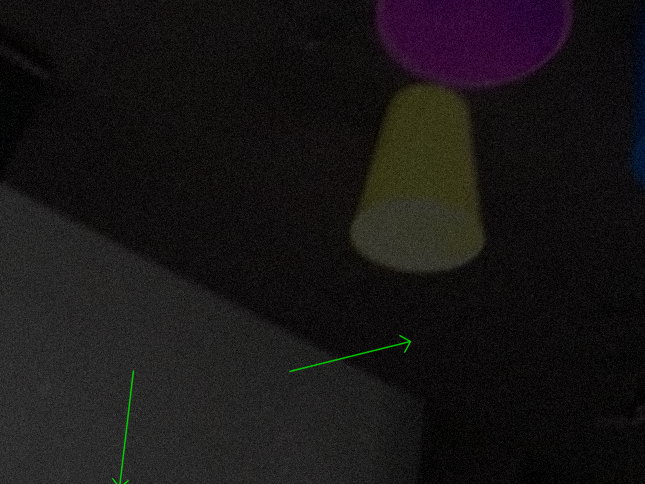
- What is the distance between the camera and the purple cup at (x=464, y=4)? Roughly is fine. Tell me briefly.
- It's roughly 29 cm from the lens.
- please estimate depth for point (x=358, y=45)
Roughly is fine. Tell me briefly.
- I'd say 38 cm.
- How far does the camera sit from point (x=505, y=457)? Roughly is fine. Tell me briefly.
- Around 107 cm.
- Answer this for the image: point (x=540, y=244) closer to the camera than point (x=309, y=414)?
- Yes
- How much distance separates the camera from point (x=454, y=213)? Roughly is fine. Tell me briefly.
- The depth is 35 cm.
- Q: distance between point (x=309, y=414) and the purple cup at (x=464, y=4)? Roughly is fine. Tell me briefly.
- 83 cm
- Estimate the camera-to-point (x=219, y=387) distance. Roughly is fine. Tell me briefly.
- Depth: 96 cm.
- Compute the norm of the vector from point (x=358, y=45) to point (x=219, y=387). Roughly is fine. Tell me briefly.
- It's about 66 cm.
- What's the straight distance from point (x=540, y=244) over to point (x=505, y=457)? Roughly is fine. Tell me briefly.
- About 63 cm apart.
